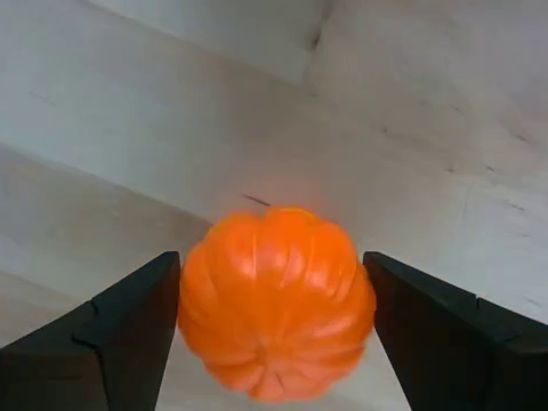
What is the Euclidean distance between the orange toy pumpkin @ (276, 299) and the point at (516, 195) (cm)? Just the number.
8
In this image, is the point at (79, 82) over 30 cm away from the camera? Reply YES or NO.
NO
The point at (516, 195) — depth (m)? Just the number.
0.12
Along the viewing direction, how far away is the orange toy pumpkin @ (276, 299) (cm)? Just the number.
9
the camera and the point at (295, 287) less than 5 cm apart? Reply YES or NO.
NO
